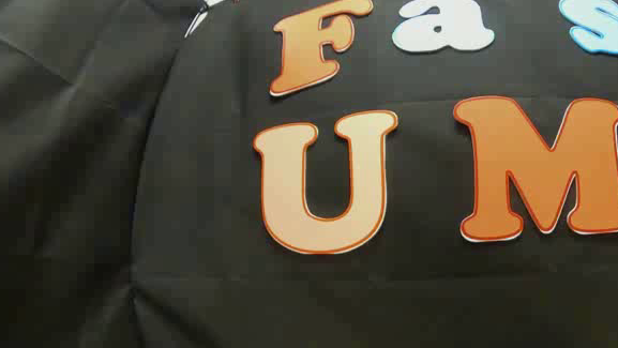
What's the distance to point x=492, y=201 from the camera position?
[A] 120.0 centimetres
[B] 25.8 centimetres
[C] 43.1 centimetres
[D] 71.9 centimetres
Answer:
[C] 43.1 centimetres
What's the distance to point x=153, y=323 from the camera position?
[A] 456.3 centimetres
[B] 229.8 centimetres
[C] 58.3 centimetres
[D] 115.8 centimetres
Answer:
[C] 58.3 centimetres
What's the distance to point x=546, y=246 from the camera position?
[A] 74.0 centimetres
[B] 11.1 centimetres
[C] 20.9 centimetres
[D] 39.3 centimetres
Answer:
[D] 39.3 centimetres
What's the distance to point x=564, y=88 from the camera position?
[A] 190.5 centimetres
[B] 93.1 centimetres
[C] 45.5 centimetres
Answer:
[C] 45.5 centimetres
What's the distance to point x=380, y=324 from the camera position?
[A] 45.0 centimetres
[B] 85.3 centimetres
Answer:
[A] 45.0 centimetres
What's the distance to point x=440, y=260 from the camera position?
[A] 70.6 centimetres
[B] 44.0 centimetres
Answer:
[B] 44.0 centimetres
